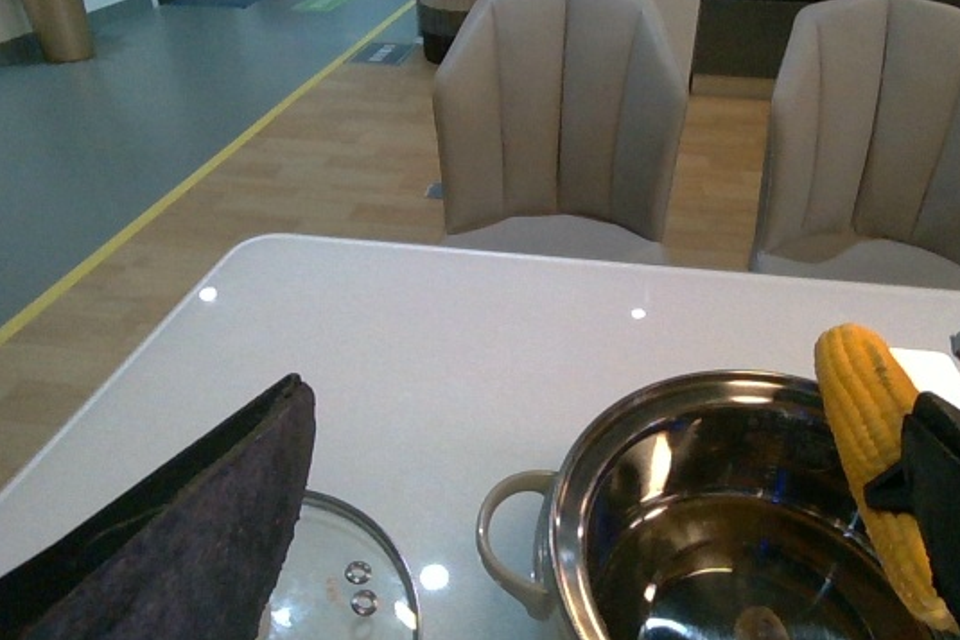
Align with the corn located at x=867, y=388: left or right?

right

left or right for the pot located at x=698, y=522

right

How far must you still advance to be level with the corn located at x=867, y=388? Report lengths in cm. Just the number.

17.6

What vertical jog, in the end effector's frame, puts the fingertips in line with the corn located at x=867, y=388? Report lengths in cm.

14.7 down

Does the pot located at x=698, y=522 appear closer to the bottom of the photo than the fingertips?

yes

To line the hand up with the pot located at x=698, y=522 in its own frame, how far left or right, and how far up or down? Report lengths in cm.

8.6 right, 28.2 down

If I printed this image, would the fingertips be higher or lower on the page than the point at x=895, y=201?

lower

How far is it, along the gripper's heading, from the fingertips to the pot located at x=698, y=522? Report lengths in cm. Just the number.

21.2

